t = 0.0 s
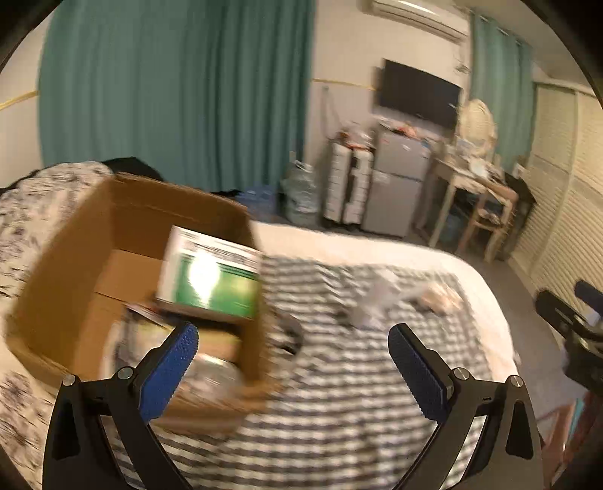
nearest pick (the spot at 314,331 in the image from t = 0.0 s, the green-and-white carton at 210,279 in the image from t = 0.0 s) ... The green-and-white carton at 210,279 in the image from t = 0.0 s.
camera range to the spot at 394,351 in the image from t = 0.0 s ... 9.8 cm.
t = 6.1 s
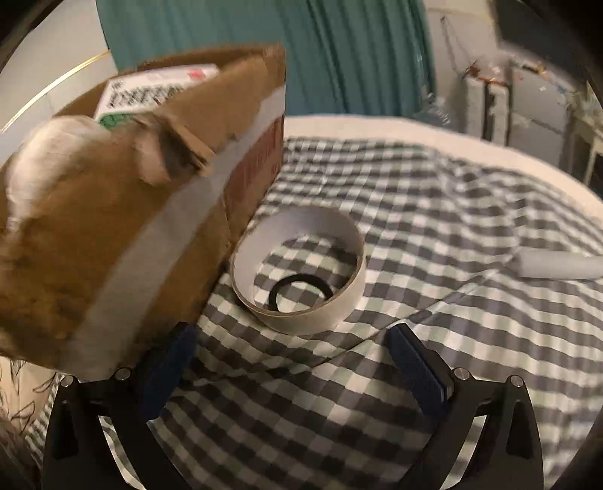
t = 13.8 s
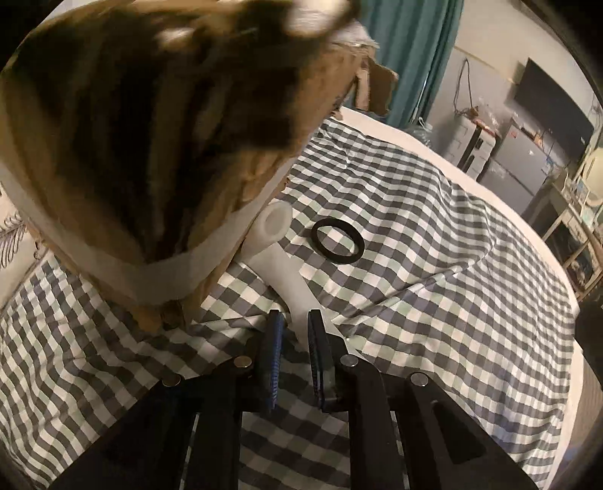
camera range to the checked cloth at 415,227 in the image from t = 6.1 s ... 13.1 cm.
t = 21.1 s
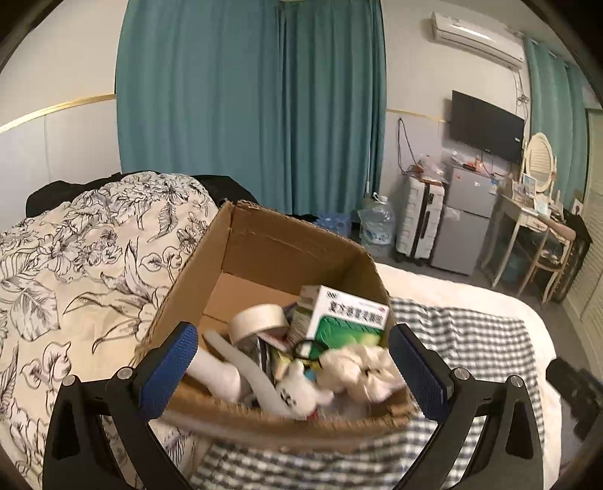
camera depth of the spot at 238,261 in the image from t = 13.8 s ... 12.5 cm.
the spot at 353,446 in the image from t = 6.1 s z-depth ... 7.0 cm.
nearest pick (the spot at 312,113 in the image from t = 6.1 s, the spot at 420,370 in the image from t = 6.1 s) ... The spot at 420,370 in the image from t = 6.1 s.
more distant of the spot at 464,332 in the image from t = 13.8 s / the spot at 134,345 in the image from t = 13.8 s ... The spot at 464,332 in the image from t = 13.8 s.
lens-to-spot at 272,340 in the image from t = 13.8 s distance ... 8.7 cm.
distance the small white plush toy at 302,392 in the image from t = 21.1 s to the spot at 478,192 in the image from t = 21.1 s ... 169.4 cm.
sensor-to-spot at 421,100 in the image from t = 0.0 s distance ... 129.8 cm.
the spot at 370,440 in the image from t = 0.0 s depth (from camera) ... 19.5 cm.
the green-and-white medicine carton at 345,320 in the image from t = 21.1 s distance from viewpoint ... 22.5 cm.
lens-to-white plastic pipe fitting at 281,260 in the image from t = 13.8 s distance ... 12.3 cm.
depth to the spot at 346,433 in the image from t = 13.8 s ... 8.2 cm.
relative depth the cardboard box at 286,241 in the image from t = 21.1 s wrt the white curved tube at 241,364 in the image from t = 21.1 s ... 11.7 cm.
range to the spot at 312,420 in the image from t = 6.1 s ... 8.3 cm.
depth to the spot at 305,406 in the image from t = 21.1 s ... 17.2 cm.
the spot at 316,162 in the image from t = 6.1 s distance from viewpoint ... 21.2 cm.
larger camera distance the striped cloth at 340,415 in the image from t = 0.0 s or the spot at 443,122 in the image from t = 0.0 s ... The spot at 443,122 in the image from t = 0.0 s.
